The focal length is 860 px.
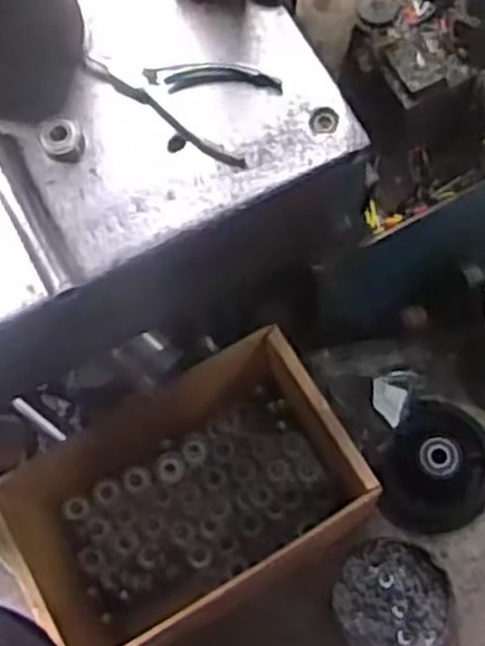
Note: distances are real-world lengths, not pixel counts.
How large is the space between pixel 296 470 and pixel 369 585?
146 mm

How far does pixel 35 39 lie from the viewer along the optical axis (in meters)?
0.58

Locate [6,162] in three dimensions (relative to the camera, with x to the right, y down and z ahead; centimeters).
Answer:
(-15.8, -10.8, 59.0)

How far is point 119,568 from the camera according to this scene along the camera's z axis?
923 millimetres

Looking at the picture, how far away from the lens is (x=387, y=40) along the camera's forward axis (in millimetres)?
724

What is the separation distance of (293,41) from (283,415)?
43.9cm

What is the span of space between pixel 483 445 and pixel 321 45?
0.48 meters

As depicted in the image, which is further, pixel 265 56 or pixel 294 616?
pixel 294 616

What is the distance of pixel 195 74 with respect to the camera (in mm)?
607

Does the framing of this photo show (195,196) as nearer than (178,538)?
Yes

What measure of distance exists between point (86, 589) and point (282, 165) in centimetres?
52.6

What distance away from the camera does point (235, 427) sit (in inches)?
37.47

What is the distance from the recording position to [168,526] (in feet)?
3.06

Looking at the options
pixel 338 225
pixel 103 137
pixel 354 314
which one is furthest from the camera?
pixel 354 314

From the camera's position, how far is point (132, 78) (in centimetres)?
60.7

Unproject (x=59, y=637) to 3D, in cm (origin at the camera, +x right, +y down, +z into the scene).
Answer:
(-15.5, 26.8, 74.0)

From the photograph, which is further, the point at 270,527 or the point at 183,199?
the point at 270,527

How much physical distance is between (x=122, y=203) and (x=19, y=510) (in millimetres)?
347

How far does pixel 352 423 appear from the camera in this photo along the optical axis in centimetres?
91.5

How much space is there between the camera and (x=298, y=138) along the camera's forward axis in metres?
0.60

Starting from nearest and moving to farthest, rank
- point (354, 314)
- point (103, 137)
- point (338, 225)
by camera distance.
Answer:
point (103, 137) < point (338, 225) < point (354, 314)

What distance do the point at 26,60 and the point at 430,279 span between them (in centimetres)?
48.4

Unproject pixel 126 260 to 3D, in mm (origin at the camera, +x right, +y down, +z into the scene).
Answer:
(-77, -42, 581)
